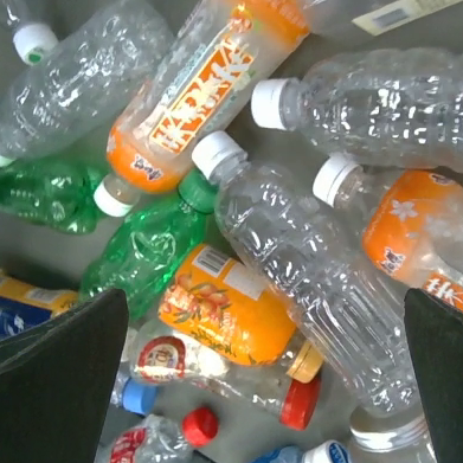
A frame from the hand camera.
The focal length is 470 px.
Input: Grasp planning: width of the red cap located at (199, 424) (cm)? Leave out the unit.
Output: 3
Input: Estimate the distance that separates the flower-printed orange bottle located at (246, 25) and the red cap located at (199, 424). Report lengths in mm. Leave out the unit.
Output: 315
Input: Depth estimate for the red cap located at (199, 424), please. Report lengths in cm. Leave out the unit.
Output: 40
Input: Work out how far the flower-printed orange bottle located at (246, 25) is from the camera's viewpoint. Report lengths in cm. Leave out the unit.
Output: 26
